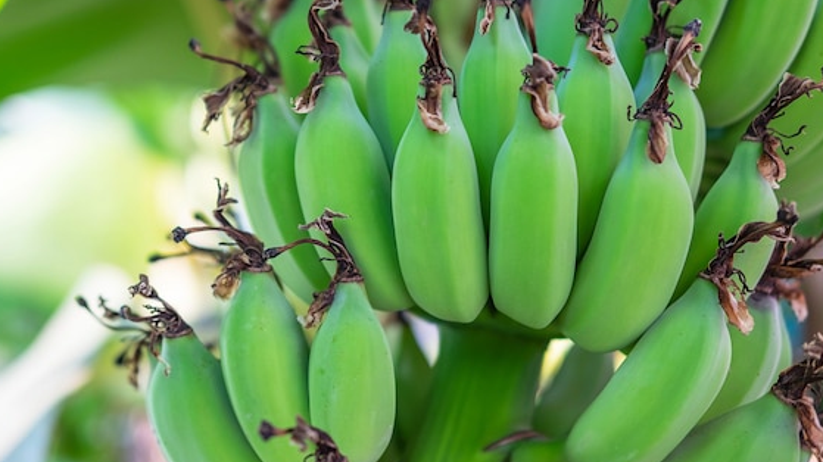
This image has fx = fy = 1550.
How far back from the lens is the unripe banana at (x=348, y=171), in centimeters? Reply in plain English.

The range from the camera to the unripe banana at (x=348, y=171) is 59.8 centimeters.

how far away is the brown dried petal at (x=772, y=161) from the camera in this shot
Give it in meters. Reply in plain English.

The estimated depth of the brown dried petal at (x=772, y=161) from the camera is 0.586 meters.

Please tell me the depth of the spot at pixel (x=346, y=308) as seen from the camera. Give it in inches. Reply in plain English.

Along the camera's viewing axis, the spot at pixel (x=346, y=308) is 22.6 inches out.

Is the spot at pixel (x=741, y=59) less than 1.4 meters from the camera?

Yes

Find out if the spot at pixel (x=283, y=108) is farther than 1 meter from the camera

No

